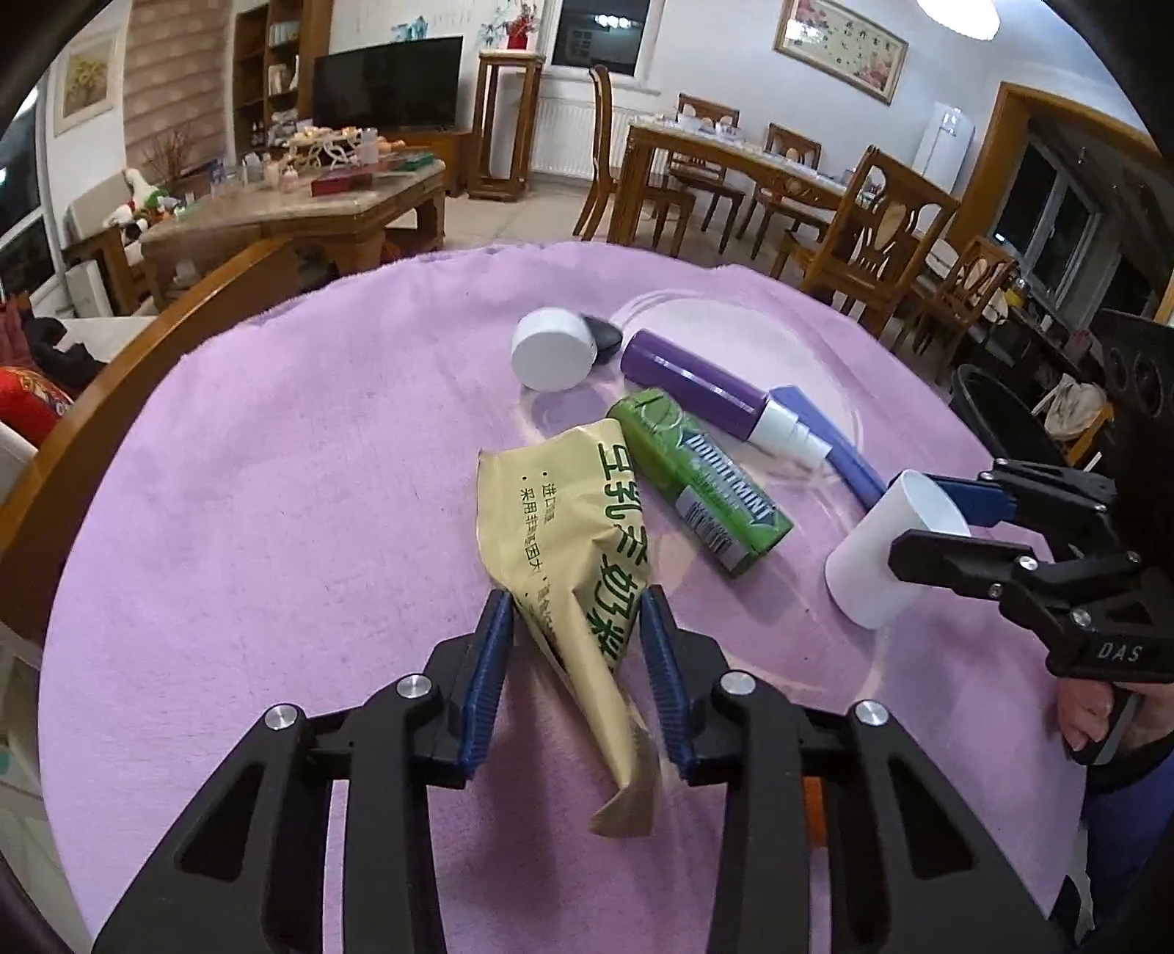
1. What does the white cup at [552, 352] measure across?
Around 3.7 cm across.
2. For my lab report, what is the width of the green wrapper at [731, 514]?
I'd put it at 2.8 cm.
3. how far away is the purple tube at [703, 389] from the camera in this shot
About 19.7 cm.
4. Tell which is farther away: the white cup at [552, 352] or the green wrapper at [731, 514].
the white cup
